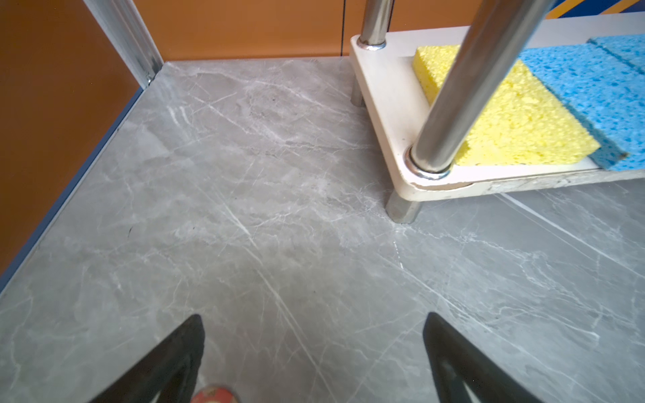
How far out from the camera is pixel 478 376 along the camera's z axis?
0.065 meters

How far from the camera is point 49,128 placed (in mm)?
245

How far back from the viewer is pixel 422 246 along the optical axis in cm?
18.7

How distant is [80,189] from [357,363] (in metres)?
0.304

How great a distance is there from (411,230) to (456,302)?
0.191 feet

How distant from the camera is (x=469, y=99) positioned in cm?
10.4

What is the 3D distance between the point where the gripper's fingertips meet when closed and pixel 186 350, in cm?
4.7

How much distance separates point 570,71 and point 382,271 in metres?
0.206

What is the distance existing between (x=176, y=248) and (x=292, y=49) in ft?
1.155

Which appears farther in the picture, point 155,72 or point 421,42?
point 155,72

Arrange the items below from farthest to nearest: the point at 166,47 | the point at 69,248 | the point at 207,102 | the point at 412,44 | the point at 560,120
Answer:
1. the point at 166,47
2. the point at 207,102
3. the point at 412,44
4. the point at 69,248
5. the point at 560,120

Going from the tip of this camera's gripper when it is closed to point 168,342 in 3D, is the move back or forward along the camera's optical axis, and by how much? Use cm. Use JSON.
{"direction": "back", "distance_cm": 1.9}

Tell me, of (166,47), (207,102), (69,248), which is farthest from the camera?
(166,47)

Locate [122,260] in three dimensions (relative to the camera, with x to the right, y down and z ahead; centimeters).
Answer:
(-16.1, 5.0, 19.0)

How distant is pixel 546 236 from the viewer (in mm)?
188

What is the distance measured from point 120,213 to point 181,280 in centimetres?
9.9

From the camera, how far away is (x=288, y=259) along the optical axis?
18.6cm

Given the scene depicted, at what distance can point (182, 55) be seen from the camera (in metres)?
0.402

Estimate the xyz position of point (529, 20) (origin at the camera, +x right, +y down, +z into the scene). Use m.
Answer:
(0.075, -0.057, 0.078)

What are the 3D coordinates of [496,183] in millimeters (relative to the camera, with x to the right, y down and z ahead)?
(116, -8, 143)

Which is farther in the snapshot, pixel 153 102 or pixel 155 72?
pixel 155 72

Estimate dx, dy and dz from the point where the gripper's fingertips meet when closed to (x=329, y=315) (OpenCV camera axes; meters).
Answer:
(0.012, 0.028, 0.068)

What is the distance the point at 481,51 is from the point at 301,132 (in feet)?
0.640

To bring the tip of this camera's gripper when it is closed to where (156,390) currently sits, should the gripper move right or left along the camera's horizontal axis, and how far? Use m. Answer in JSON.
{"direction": "left", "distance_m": 0.045}

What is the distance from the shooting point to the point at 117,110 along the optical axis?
33.0cm

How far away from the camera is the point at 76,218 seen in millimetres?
214

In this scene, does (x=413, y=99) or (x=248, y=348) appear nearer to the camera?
(x=248, y=348)
